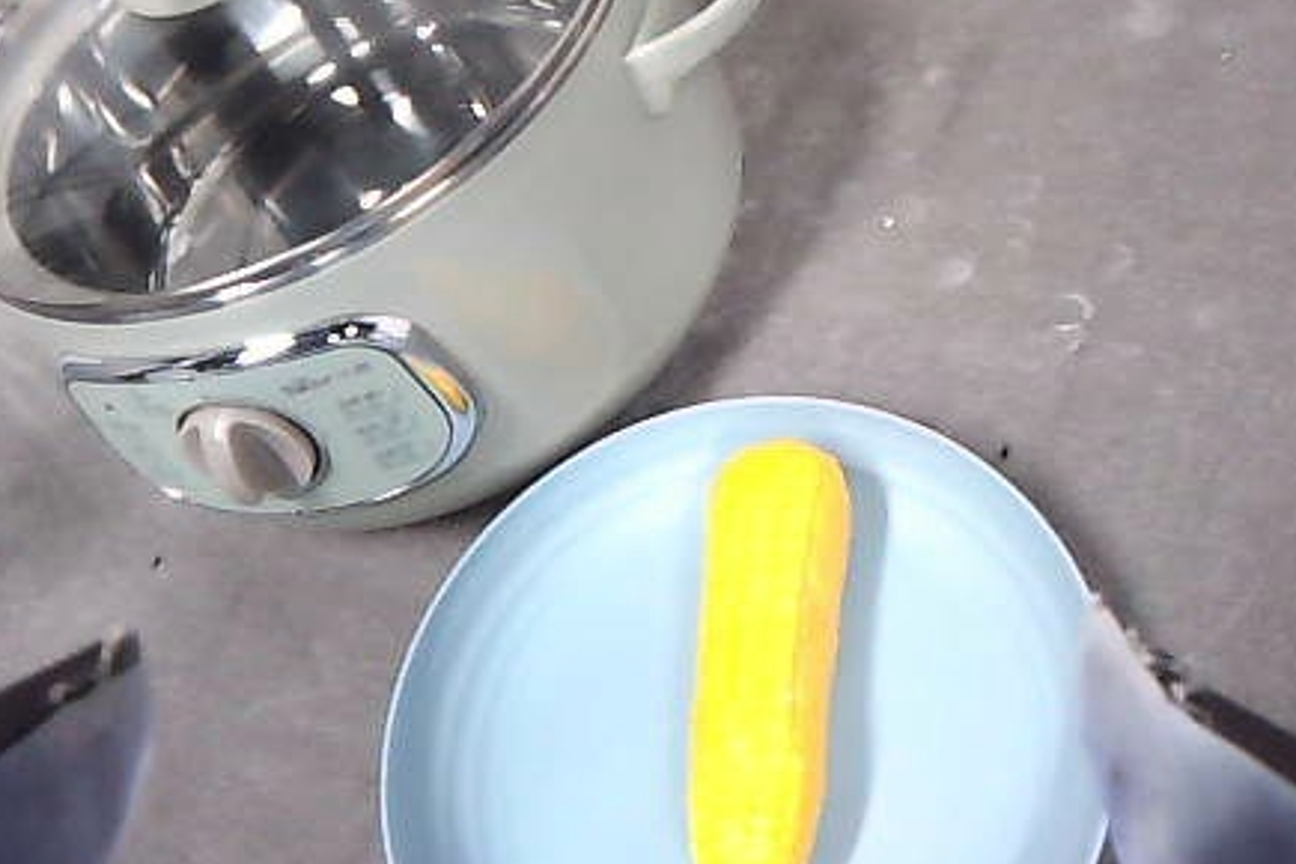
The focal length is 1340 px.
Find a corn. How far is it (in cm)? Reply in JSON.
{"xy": [776, 510], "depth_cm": 36.9}
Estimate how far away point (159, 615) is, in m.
0.473
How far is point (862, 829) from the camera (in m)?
0.347
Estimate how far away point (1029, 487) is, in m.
0.394
